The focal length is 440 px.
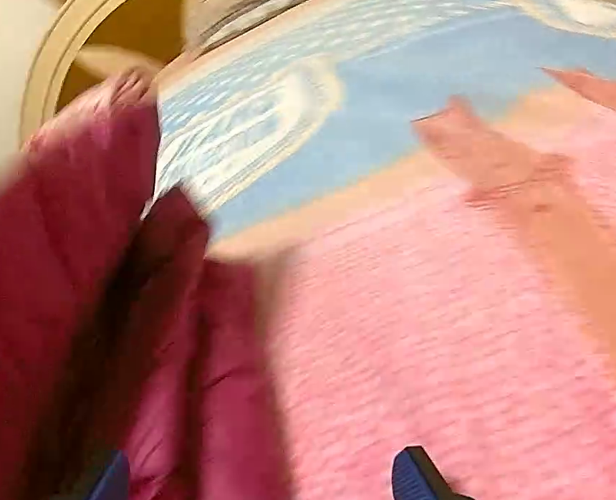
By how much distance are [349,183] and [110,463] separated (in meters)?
0.232

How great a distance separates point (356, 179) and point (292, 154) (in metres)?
0.095

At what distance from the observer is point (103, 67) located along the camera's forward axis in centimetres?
155.7

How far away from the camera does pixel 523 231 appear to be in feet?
0.623

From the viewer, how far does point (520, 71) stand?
28.9 cm

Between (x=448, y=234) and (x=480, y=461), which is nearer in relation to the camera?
(x=480, y=461)

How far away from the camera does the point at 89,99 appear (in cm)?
123.1

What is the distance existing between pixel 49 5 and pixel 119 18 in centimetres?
35.7

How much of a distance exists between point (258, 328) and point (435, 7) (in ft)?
1.714

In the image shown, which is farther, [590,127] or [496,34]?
[496,34]

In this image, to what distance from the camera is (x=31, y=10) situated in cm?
140.1

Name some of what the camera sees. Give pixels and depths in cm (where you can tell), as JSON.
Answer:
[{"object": "jacket", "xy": [39, 344]}, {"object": "bedspread", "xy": [503, 415], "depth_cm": 13.5}]

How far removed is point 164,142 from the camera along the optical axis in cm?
63.5

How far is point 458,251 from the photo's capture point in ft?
0.654

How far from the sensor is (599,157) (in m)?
0.196

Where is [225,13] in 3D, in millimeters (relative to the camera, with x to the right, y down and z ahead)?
(-241, -790, 1278)

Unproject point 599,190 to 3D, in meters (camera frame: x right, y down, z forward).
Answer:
(0.146, -0.037, 0.185)

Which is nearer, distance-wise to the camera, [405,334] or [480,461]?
[480,461]
